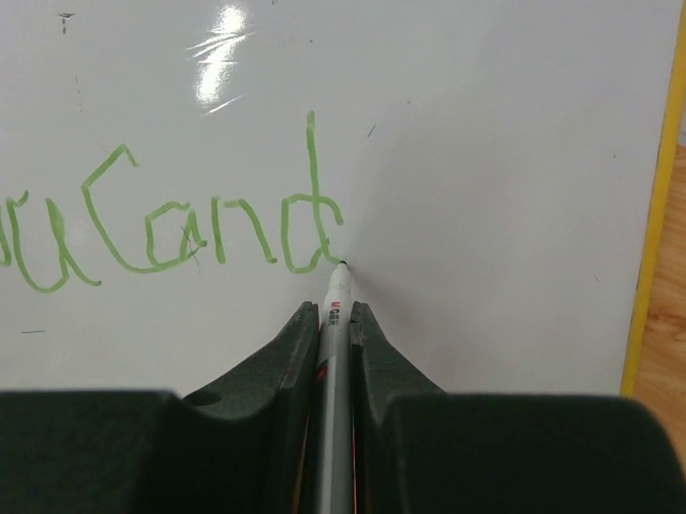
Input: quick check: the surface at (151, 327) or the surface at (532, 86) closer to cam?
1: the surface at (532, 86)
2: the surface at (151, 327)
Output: 1: the surface at (532, 86)
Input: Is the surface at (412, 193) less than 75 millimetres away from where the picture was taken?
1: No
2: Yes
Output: 1: No
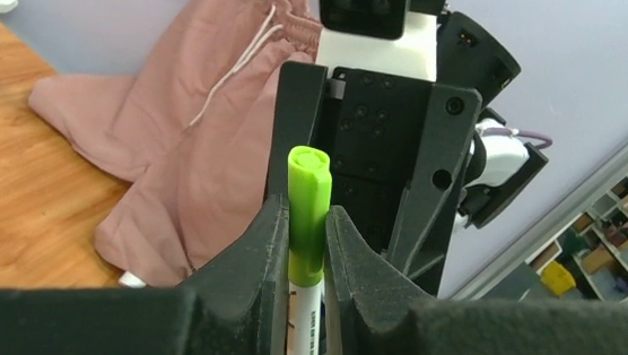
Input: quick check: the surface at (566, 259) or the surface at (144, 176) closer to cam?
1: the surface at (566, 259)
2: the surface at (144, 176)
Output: 2: the surface at (144, 176)
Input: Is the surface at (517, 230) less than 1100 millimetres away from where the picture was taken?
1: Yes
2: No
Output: 1: Yes
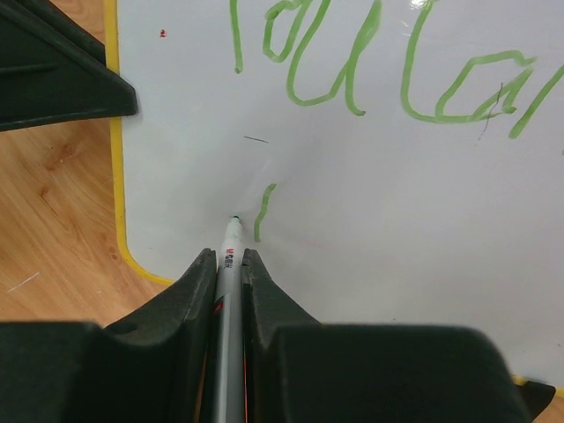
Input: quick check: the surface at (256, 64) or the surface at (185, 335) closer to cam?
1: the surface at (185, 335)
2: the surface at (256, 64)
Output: 1: the surface at (185, 335)
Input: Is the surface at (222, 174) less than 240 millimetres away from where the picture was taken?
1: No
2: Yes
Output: 2: Yes
